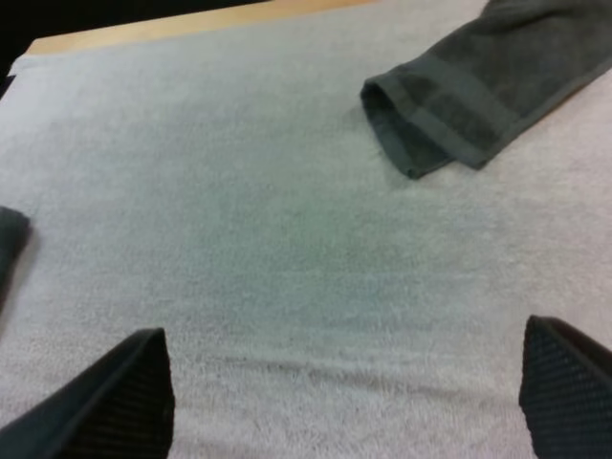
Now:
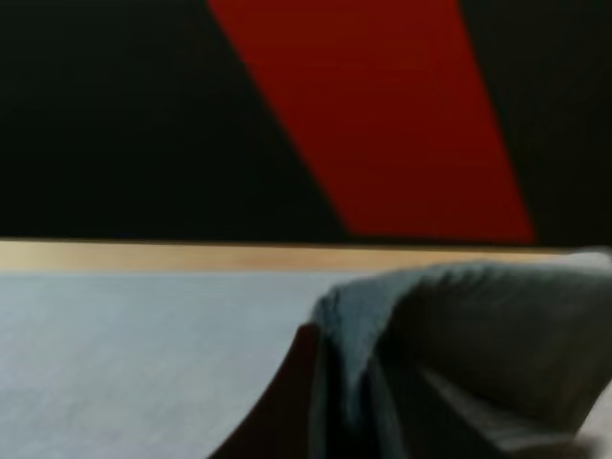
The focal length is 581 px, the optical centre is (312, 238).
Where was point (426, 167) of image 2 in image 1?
out of view
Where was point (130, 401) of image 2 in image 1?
[285, 93]
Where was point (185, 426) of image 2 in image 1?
[325, 101]
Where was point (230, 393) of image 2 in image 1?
[359, 77]
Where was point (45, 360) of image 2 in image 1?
[225, 79]
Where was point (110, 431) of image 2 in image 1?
[272, 112]
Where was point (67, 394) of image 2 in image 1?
[241, 95]
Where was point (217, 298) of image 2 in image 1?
[349, 19]
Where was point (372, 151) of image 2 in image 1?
out of view
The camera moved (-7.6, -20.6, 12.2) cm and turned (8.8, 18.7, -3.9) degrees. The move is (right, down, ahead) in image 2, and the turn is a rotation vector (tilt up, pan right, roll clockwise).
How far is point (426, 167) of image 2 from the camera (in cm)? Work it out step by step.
Same point in image 1: out of view, so can't triangulate
Estimated depth ≈ 84.9 cm
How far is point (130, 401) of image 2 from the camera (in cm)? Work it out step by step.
Same point in image 1: (285, 93)
Lens distortion: small
With the camera's turn undone = (285, 93) rotated by (-8.8, -18.7, 3.9) degrees = (96, 171)
Shift in y = 171 - 401 = -230 px
Pixels from centre = 171 - 238 = -67 px
Depth = (focal length × move down - pixels from centre × move ahead) / shift = (581 × (-20.6) - (-67) × 12.2) / (-230) = (-11968.6 - (-817.4)) / (-230) = -11151.2 / (-230) = 48.5 cm
